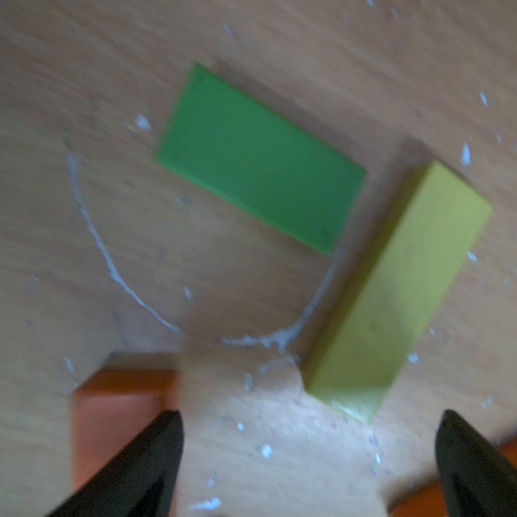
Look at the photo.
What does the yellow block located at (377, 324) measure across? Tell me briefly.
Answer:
The yellow block located at (377, 324): about 0.031 m.
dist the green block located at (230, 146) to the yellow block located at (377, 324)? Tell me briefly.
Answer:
That's roughly 0.075 m.
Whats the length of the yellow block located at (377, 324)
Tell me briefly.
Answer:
Around 0.089 m long.
